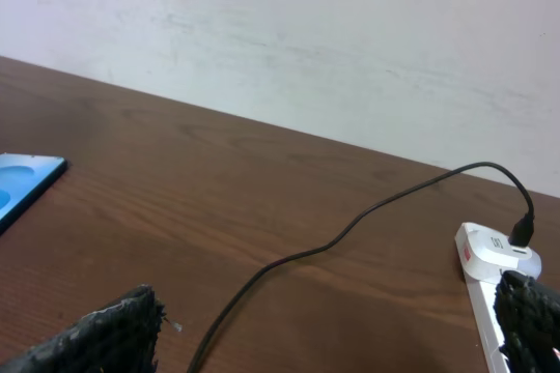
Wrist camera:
Question: The phone — how far ahead of the fingertips along the approach axis?
Answer: about 0.267 m

Question: What's the left-right separation from the fingertips to the phone?
Answer: 0.329 m left

